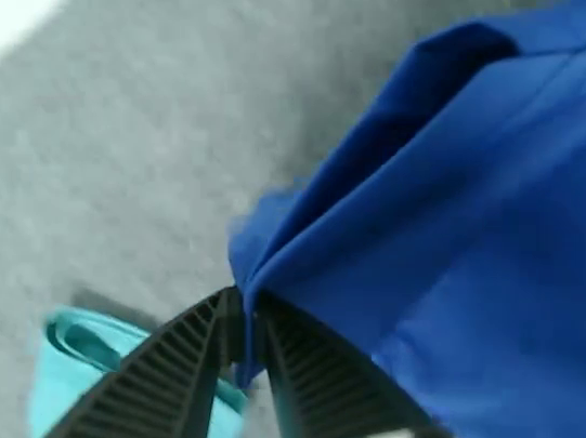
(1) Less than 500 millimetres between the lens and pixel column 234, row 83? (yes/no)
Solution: yes
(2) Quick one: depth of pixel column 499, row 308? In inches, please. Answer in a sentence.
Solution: The range from the camera to pixel column 499, row 308 is 7.4 inches.
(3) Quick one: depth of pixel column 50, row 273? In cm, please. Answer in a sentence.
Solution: The depth of pixel column 50, row 273 is 26.9 centimetres.
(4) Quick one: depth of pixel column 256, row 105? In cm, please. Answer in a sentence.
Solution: The depth of pixel column 256, row 105 is 23.8 centimetres.
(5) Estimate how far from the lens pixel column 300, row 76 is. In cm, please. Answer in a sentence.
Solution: The camera sees pixel column 300, row 76 at a depth of 23.2 centimetres.
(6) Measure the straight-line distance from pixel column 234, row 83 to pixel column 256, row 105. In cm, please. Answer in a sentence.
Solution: In the real scene, pixel column 234, row 83 and pixel column 256, row 105 are separated by 1.7 centimetres, point to point.
